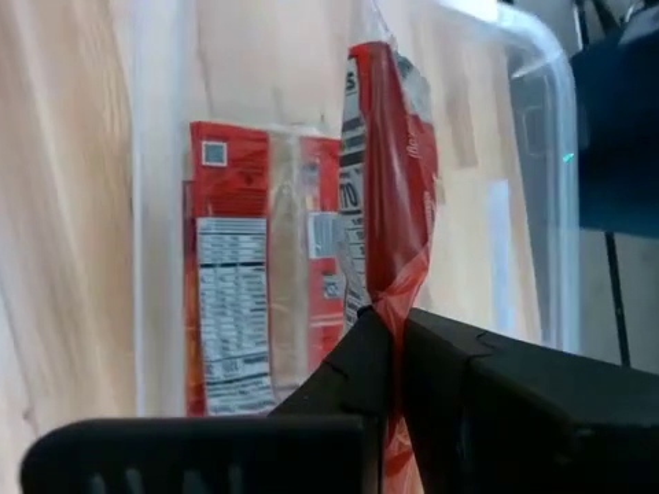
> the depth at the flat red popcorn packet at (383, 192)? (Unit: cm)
approx. 9.6 centimetres
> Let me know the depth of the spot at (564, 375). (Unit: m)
approx. 0.057 metres
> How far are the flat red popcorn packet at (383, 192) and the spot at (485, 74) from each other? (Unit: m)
approx. 0.353 metres
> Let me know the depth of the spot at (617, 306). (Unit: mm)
approx. 1798 millimetres
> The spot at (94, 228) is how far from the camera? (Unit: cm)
approx. 24.5 centimetres
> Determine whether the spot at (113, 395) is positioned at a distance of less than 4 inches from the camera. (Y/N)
N
